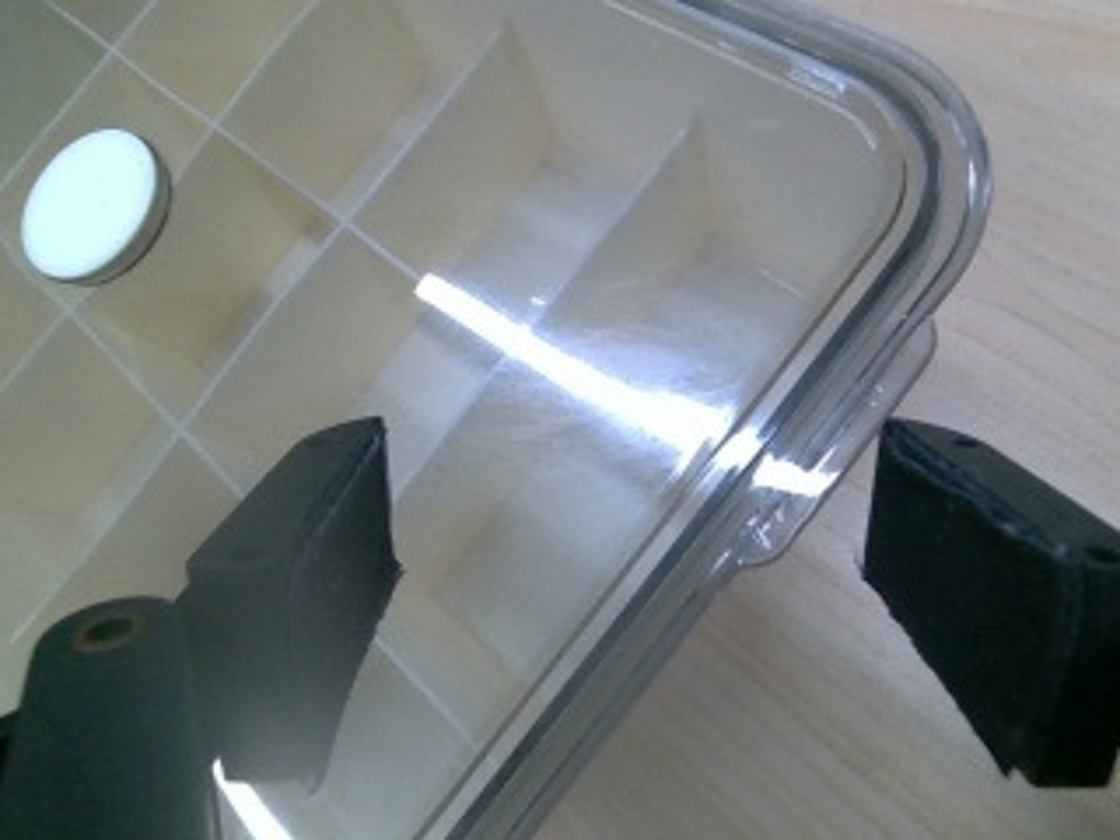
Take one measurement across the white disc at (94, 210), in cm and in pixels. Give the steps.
Actual size ≈ 3.5 cm
Endpoints: (60, 280), (133, 133)
Size in the image = sqrt((133 - 60)^2 + (280 - 133)^2) = 164 px
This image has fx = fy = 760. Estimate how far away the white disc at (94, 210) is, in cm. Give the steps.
Distance = focal length * actual size / size in the image = 760 * 3.5 / 164 = 16.2 cm
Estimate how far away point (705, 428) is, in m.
0.192
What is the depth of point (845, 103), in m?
0.125
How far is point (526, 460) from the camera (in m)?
0.197
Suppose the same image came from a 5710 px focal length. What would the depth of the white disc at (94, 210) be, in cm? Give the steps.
Distance = focal length * actual size / size in the image = 5710 * 3.5 / 164 = 121.9 cm
